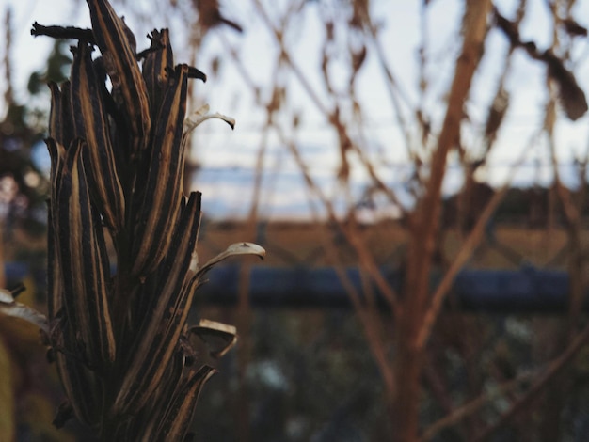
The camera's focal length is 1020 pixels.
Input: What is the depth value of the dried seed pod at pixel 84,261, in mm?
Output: 136 mm
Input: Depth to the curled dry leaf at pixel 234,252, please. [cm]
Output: 14.4 cm
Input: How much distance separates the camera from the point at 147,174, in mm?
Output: 144 mm
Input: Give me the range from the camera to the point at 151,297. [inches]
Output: 5.6 in
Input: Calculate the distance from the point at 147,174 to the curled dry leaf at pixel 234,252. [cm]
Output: 1.6 cm
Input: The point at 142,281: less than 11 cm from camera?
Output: No
